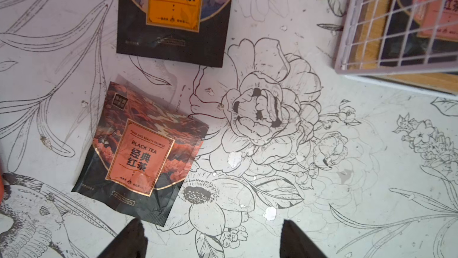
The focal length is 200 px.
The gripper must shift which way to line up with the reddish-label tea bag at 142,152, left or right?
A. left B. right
A
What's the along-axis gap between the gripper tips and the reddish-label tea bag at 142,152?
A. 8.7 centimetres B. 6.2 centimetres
B
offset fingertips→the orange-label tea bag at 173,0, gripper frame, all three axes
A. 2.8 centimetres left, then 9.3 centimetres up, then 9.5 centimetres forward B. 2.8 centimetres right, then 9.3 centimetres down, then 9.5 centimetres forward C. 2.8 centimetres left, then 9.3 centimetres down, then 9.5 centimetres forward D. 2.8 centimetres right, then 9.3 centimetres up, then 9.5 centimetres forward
A
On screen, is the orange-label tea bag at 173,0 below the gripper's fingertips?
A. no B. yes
A
